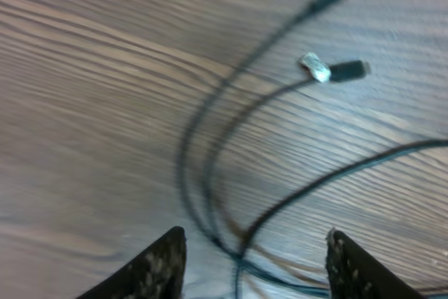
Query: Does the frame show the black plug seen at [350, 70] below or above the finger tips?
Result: The black plug seen at [350, 70] appears above the finger tips in the frame.
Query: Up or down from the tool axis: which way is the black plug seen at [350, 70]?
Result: For pointing at the black plug seen at [350, 70], the required vertical shift in the gripper frame is up.
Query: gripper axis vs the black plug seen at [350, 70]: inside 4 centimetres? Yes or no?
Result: No
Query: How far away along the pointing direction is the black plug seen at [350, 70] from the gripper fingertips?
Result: The black plug seen at [350, 70] is 13 centimetres ahead.
